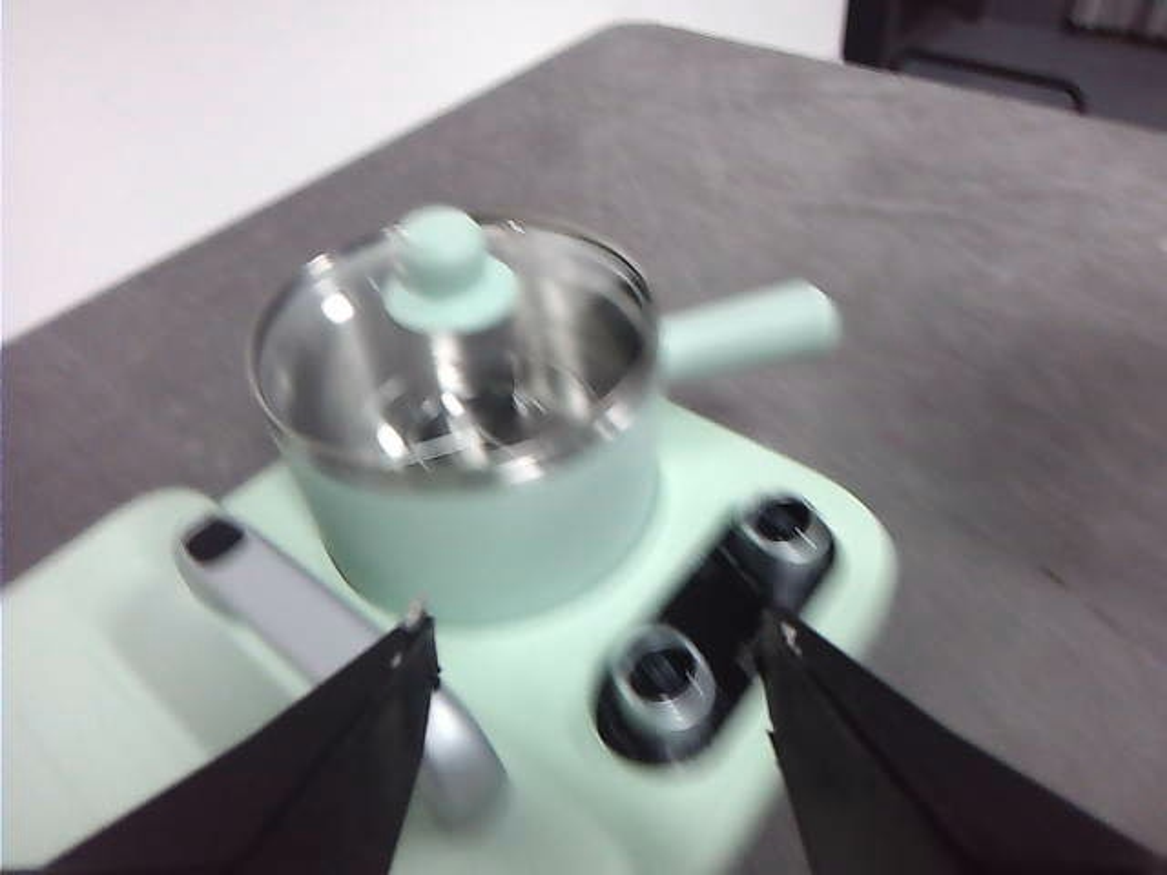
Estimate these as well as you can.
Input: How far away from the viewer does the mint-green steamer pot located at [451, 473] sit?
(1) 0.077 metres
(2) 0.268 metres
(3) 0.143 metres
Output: 2
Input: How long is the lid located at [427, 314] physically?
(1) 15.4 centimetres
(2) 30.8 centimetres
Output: 1
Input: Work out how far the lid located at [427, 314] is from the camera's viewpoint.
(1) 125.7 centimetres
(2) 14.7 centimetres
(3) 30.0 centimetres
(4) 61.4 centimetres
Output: 3
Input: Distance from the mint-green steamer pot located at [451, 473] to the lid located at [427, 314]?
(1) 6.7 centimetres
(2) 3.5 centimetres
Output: 1
